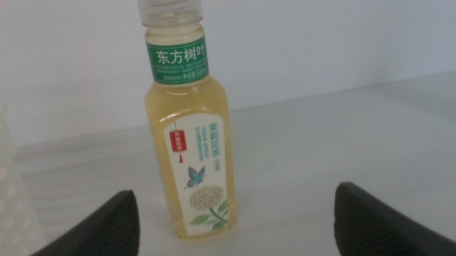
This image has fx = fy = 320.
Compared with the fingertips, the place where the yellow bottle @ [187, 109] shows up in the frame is higher.
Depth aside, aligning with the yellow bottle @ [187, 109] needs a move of 3.2 centimetres left and 0.4 centimetres up.
